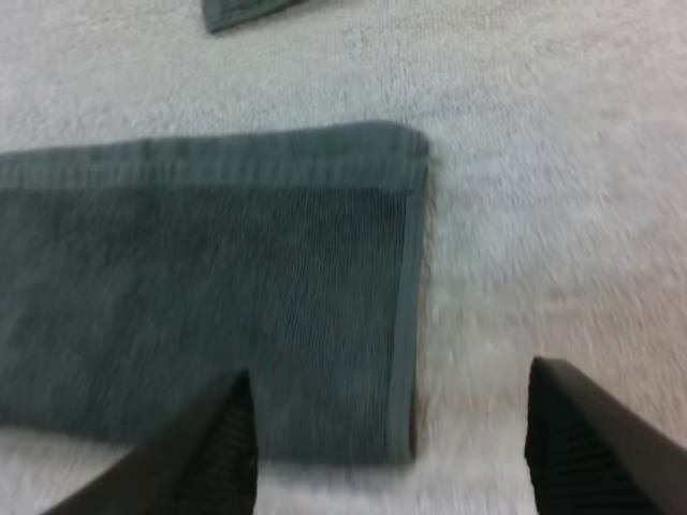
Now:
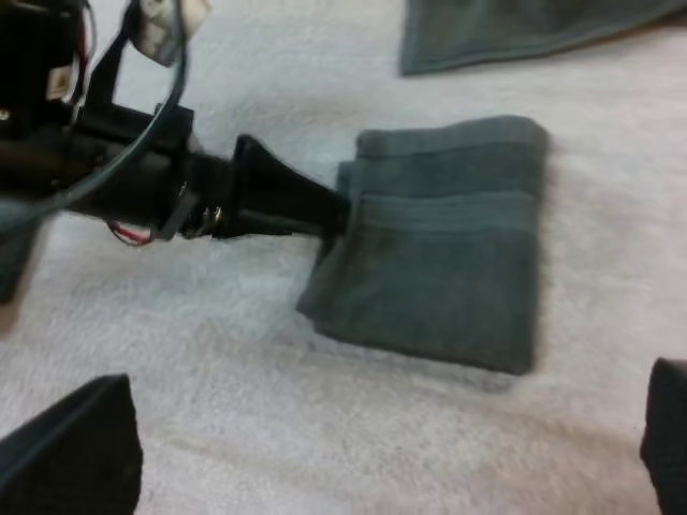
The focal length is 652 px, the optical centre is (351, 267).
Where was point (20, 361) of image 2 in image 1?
out of view
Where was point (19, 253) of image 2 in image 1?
out of view
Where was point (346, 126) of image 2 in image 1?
[152, 121]
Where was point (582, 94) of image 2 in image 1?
[463, 18]
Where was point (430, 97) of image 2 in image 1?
[258, 58]
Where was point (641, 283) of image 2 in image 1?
[589, 297]
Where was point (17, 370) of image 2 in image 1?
out of view
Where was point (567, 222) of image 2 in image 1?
[471, 219]
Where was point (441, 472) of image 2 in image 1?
out of view
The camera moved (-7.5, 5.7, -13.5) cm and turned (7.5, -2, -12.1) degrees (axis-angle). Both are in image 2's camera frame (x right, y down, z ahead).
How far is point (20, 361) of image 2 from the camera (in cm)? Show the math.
Same point in image 1: out of view, so can't triangulate
Estimated depth ≈ 50.8 cm
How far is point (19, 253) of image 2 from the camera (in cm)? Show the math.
Same point in image 1: out of view, so can't triangulate
Estimated depth ≈ 53.7 cm
